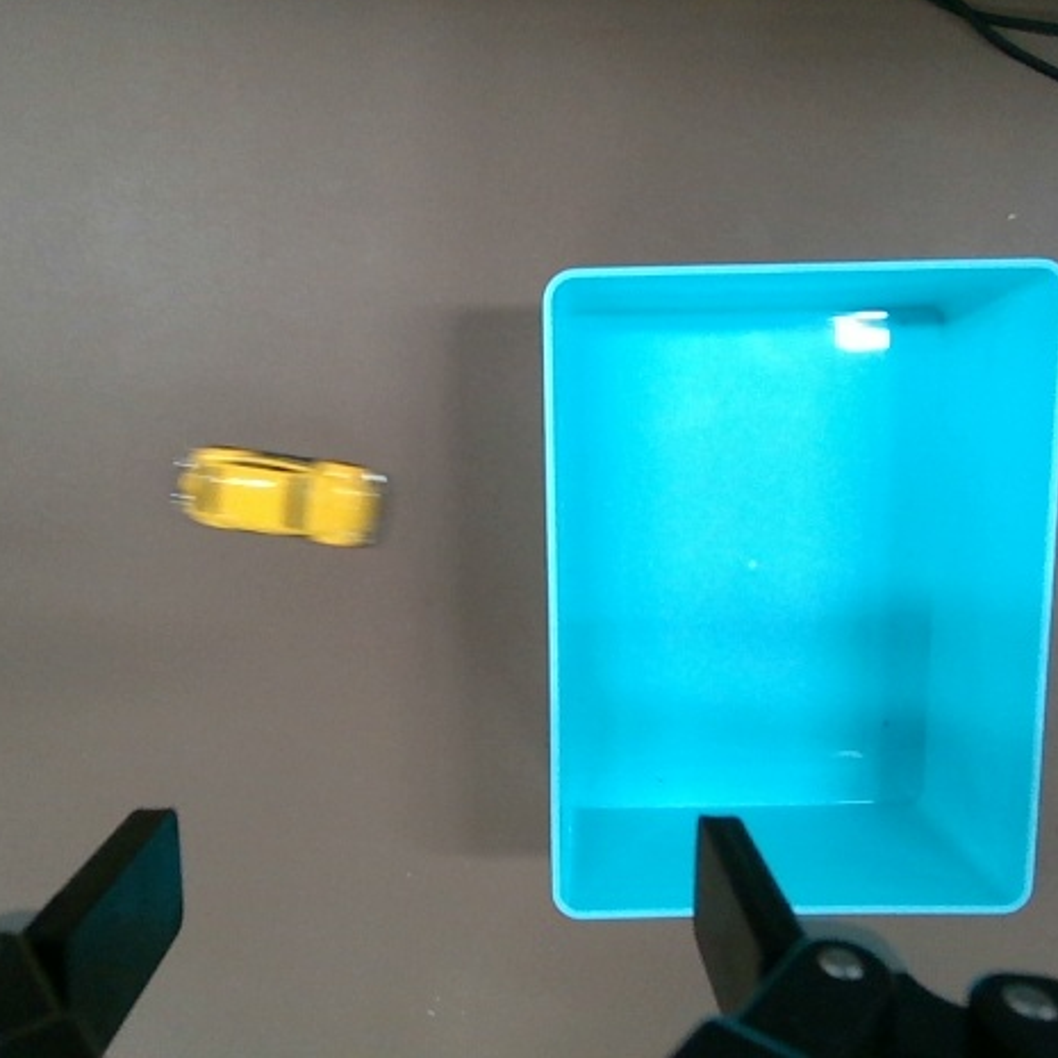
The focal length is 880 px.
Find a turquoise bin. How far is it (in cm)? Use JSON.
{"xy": [804, 581], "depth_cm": 51.9}
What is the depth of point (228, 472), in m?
0.50
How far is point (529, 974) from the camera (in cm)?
56.0
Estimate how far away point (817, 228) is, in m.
0.49
